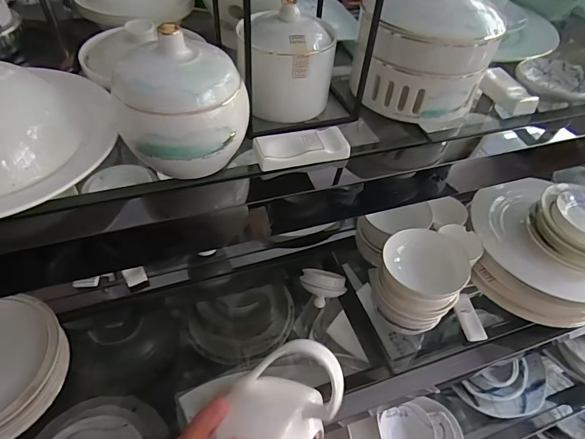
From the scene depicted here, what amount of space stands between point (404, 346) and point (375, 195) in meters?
1.254

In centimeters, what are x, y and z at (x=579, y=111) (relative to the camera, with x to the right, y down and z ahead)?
(35.2, -13.2, 48.4)

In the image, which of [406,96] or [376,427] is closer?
[406,96]

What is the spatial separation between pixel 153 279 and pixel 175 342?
1.137 feet

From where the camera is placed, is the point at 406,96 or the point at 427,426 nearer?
the point at 406,96

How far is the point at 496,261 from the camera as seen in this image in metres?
0.645

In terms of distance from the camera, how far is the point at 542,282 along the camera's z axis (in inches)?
23.82

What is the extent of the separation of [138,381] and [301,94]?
880 millimetres

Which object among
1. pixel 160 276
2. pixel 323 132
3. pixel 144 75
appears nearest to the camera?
pixel 144 75

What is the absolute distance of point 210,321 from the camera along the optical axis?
89.1cm

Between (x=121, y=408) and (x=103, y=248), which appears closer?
(x=121, y=408)

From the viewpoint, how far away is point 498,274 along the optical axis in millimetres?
647

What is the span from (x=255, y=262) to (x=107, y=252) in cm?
129.6

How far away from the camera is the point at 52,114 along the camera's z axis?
1.060ft

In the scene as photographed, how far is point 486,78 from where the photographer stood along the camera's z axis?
1.489 ft

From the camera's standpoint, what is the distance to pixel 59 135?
313mm

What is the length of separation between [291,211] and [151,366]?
3.564 feet

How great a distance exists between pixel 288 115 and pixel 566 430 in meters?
1.316

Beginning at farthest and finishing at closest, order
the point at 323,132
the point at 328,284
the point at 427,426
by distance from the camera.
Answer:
the point at 427,426 > the point at 328,284 > the point at 323,132

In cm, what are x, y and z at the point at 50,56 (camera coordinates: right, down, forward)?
(-29.4, -19.8, 48.5)

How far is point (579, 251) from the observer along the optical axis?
0.595 m

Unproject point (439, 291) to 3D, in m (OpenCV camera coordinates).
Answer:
(0.203, 0.100, 0.542)

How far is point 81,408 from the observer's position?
0.818 m
